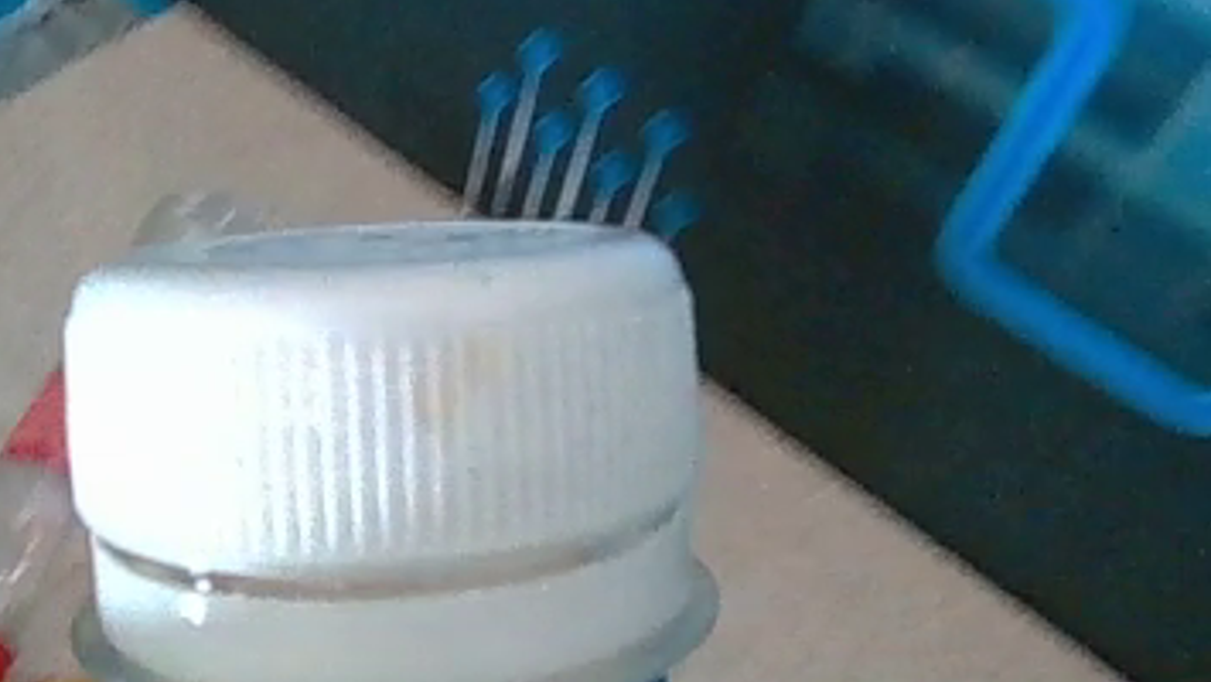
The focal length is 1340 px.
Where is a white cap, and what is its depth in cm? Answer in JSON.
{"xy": [380, 458], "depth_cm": 7.2}
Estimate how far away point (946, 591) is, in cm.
61.5
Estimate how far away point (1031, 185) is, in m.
0.502
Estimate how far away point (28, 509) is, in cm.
53.4
